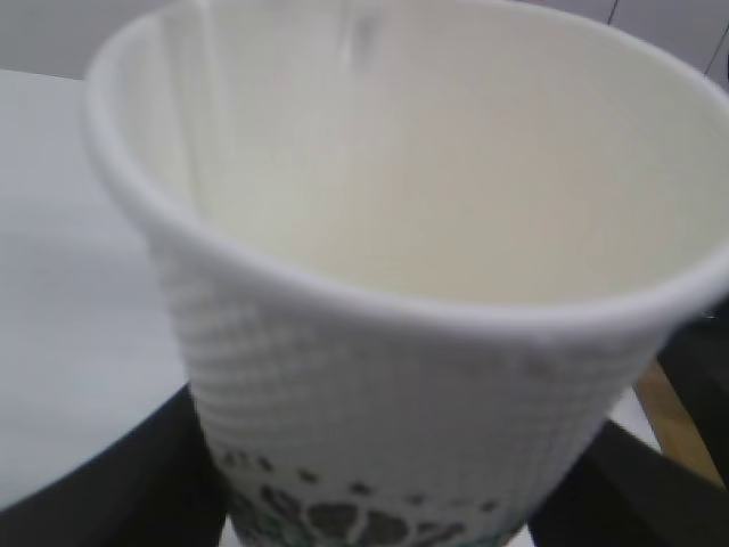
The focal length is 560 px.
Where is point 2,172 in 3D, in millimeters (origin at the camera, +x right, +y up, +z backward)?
(-201, 47, -310)

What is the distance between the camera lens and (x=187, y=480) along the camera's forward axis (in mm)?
78

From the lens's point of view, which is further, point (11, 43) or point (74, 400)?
point (11, 43)

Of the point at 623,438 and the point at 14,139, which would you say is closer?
the point at 623,438

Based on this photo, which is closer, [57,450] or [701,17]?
[57,450]

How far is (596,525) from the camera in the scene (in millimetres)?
73

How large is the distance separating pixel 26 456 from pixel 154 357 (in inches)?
2.28

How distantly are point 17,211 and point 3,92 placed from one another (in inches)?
5.38

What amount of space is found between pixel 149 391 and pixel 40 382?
0.040 metres

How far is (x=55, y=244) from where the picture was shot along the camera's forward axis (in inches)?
10.90

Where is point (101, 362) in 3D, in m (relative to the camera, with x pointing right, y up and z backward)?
(-0.109, -0.043, -0.231)

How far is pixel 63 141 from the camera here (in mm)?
344

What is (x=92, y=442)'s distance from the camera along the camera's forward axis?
20.4 cm

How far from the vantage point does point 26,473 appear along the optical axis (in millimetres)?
190

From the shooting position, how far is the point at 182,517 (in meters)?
0.077

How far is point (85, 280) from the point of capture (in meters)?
0.263

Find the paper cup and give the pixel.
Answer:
(400,376)

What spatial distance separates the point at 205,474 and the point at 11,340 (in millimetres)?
189
